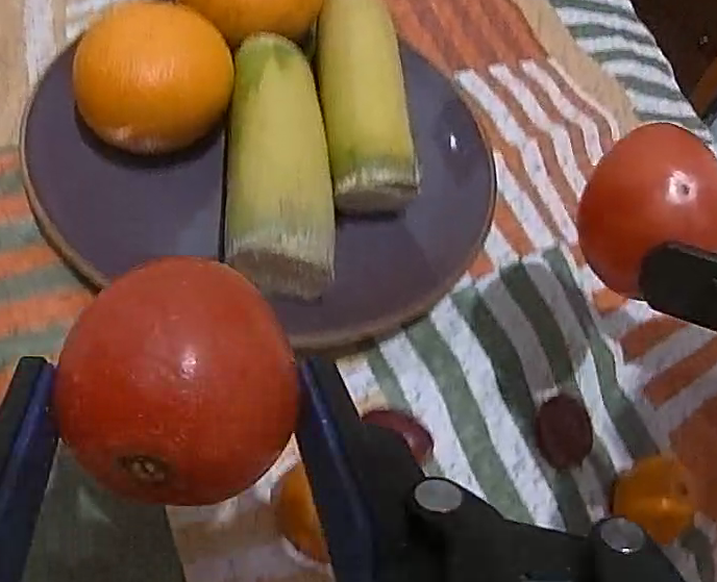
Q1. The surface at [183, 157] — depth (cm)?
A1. 24.6

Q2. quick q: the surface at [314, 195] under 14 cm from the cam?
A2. no

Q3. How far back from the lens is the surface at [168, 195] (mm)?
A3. 233

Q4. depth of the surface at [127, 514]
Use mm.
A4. 176

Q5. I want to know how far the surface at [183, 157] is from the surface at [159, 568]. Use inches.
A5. 6.2

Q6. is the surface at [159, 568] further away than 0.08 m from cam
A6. yes

